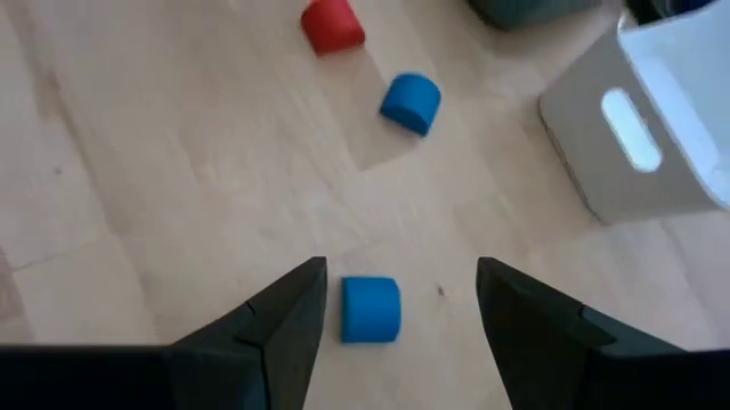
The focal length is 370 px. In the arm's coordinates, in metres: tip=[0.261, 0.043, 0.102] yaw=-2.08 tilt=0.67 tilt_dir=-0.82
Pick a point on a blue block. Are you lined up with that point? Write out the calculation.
Blue block: at (371, 308)
Spot straight below the gripper: (344, 288)
Gap right in the image ≈ 0.014 m
Gap up in the image ≈ -0.011 m
Image right, in the arm's axes = (cos(yaw), sin(yaw)) = (cos(-2.08), sin(-2.08)) = (-0.487, -0.873)
Image up, in the arm's axes = (-sin(yaw), cos(yaw)) = (0.873, -0.487)
Move = gap right · image right + gap up · image up = 0.014 · (-0.487, -0.873) + (-0.011) · (0.873, -0.487) = (-0.016, -0.007) m
Target = tip + move = (0.261, 0.043) + (-0.016, -0.007) = (0.245, 0.036) m
Distance to move = √((-0.016)² + (-0.007)²) = 0.017 m
Lined up (within 0.02 m)? 0.017 < 0.02, so yes
